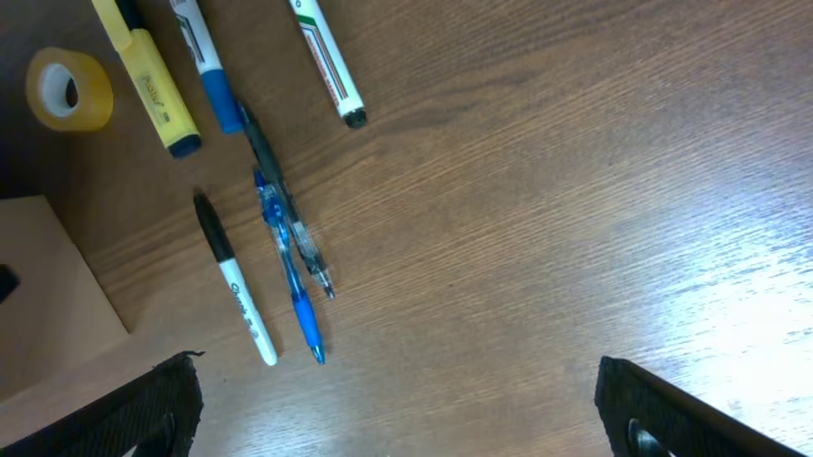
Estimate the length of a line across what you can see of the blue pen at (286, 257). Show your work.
Physical span ≈ 13.7 cm
Edges: (262, 174), (316, 359)
Span in pixels = sqrt((316 - 262)^2 + (359 - 174)^2) = 193 px
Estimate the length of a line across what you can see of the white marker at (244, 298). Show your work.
Physical span ≈ 13.9 cm
Edges: (196, 193), (275, 364)
Span in pixels = sqrt((275 - 196)^2 + (364 - 193)^2) = 188 px
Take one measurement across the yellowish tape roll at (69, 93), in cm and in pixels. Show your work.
Physical span ≈ 5.4 cm
Edges: (69, 51), (69, 130)
Span in pixels = 130 - 51 = 79 px
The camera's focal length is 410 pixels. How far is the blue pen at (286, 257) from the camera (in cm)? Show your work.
Depth = focal length * physical span / span in pixels = 410 * 13.7 / 193 = 29.1 cm
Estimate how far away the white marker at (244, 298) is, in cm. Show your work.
Depth = focal length * physical span / span in pixels = 410 * 13.9 / 188 = 30.3 cm
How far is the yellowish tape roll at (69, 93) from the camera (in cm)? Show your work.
Depth = focal length * physical span / span in pixels = 410 * 5.4 / 79 = 28.0 cm
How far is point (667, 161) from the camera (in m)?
0.229
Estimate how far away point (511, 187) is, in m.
0.250
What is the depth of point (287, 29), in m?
0.259
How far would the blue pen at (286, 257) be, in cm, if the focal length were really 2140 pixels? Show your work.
Depth = focal length * physical span / span in pixels = 2140 * 13.7 / 193 = 151.9 cm
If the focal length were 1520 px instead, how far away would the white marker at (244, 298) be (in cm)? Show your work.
Depth = focal length * physical span / span in pixels = 1520 * 13.9 / 188 = 112.4 cm
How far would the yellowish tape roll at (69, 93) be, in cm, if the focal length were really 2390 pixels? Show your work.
Depth = focal length * physical span / span in pixels = 2390 * 5.4 / 79 = 163.4 cm
